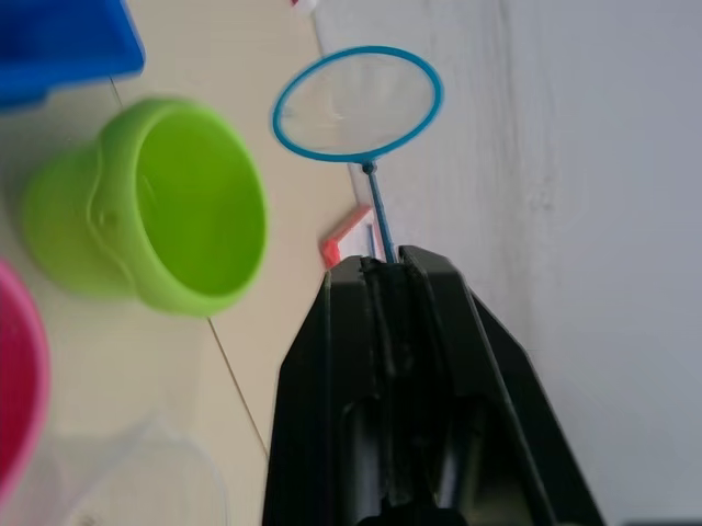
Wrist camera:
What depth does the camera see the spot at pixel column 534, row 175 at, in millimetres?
644 mm.
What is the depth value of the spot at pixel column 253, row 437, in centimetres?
38.7 cm.
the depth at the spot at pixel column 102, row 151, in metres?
0.193 m.
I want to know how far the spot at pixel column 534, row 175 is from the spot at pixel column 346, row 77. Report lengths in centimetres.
53.3 cm.
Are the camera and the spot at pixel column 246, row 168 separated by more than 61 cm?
Nope.
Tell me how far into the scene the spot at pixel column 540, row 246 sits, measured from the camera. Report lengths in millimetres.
696 mm.
